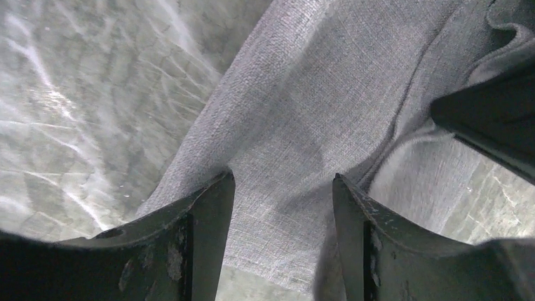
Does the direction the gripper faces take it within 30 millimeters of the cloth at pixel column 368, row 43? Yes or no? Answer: No
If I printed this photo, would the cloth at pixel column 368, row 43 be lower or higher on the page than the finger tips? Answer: Higher.
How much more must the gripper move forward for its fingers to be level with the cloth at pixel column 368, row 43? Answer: 1.9 inches forward.
